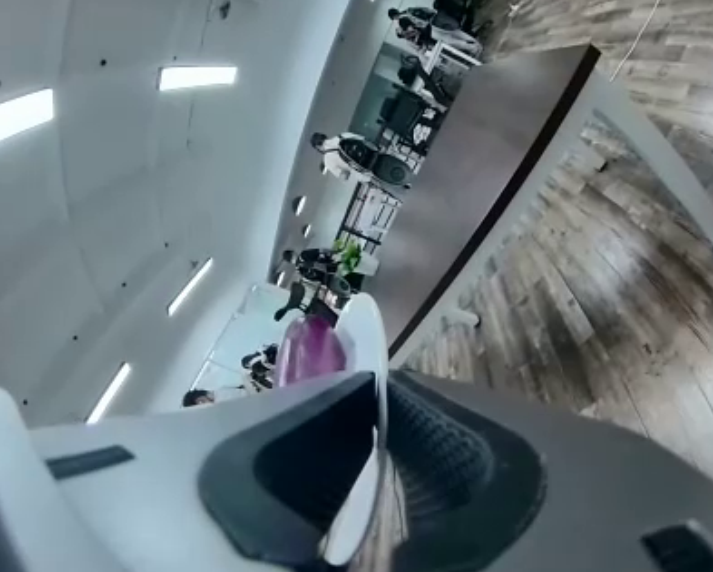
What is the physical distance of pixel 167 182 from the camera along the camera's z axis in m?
3.48

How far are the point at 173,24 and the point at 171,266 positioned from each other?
12.545 ft

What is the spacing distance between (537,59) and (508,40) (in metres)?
3.31

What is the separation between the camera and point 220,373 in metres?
4.61

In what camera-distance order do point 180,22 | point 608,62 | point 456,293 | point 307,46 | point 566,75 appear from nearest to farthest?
1. point 566,75
2. point 456,293
3. point 608,62
4. point 180,22
5. point 307,46

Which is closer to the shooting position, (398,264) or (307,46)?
(398,264)

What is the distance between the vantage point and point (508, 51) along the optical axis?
207.6 cm

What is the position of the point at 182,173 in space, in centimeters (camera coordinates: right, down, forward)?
(-274.8, -164.5, 370.2)

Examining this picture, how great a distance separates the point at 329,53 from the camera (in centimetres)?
304.9

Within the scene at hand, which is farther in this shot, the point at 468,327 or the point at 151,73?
the point at 151,73

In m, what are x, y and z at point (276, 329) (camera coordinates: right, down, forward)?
(-1.604, 0.892, 5.526)

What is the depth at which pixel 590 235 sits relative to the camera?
90.1cm

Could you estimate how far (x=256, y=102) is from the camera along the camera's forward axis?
3621mm

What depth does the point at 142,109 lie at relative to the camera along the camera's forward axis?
2.35 meters

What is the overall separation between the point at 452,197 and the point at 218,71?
9.906 feet

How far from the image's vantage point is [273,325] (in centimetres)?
555.3

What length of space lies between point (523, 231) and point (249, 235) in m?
5.13

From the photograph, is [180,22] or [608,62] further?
[180,22]

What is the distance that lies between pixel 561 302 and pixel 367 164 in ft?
7.52

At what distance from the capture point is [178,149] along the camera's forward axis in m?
3.34

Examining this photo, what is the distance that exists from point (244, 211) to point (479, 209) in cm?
532.9

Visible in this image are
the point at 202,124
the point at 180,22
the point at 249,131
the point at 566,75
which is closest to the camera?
the point at 566,75

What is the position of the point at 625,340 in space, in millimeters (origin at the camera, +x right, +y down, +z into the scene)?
(866, 216, 666)
